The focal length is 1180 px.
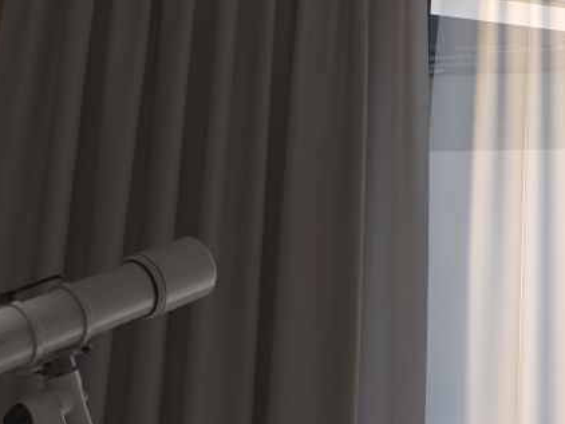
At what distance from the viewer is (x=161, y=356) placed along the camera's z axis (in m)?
2.54

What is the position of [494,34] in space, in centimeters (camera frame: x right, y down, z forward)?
(55, -46, 303)

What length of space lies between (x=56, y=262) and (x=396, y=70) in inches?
36.8

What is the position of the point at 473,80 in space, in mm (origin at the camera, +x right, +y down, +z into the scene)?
(481, -330, 2945)

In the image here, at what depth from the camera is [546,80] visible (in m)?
2.99

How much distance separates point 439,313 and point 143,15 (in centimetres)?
100

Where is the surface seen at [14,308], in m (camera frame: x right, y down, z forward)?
(-0.43, 0.15, 1.90)

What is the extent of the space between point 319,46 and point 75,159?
0.65m

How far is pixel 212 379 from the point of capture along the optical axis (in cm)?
255

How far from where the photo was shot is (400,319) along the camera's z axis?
8.71 feet

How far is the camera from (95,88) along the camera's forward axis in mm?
2857

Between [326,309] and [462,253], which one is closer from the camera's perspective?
[326,309]

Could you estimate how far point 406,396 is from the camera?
2599 mm

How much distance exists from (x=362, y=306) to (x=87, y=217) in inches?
26.2

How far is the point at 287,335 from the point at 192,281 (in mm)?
474

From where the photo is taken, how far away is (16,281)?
265cm

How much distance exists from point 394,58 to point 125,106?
0.66 metres

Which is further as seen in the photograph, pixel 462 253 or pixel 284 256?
pixel 462 253

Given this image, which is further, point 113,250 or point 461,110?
point 461,110

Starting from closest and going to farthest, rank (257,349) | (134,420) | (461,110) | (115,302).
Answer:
(115,302), (134,420), (257,349), (461,110)

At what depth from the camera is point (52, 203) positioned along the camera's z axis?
8.63 feet

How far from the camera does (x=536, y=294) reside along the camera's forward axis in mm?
2832

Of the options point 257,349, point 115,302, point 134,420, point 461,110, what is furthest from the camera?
point 461,110
